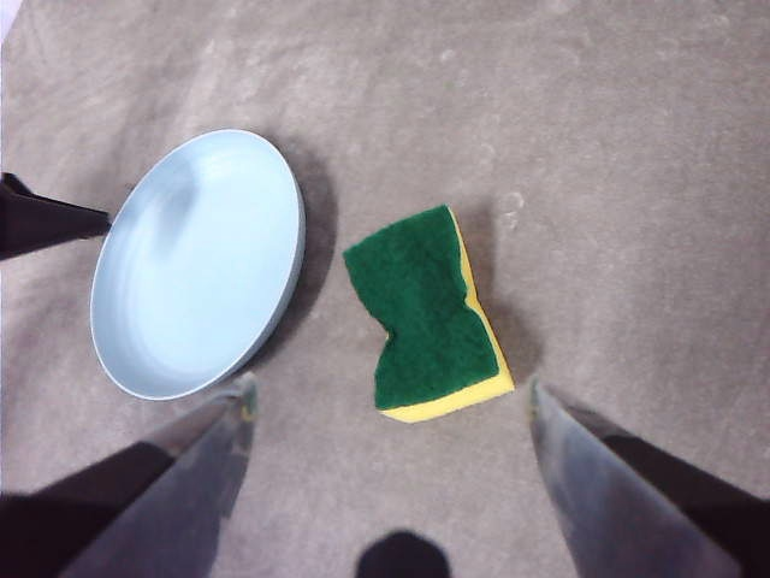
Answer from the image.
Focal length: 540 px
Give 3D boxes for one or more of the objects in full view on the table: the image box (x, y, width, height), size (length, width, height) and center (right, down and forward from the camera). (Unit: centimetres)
green and yellow sponge: [344, 206, 170, 217]; [10.1, 6.5, 3.7]; [2.4, 1.5, 28.8] cm

